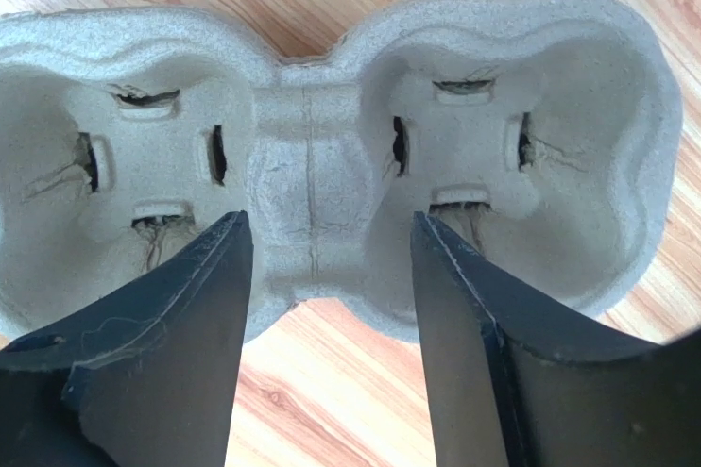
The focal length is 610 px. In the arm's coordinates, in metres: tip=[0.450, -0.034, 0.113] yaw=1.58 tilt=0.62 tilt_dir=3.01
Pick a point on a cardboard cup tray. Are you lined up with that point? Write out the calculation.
Cardboard cup tray: pixel (310, 127)
Where the gripper would land if lowered vertically: (322, 200)
Error right in the picture ~ -0.003 m
Error up in the picture ~ 0.020 m
Picture right, in the arm's axes = (cos(yaw), sin(yaw)) = (cos(1.58), sin(1.58)) = (-0.009, 1.000)
Picture up, in the arm's axes = (-sin(yaw), cos(yaw)) = (-1.000, -0.009)
Move = error right * picture right + error up * picture up = -0.003 * (-0.009, 1.000) + 0.020 * (-1.000, -0.009) = (-0.020, -0.003) m
New position = tip + move = (0.450, -0.034) + (-0.020, -0.003) = (0.430, -0.037) m
Distance to move = sqrt((-0.020)**2 + (-0.003)**2) = 0.02022 m
Lined up (within 0.02 m)? 0.02022 >= 0.02, so no
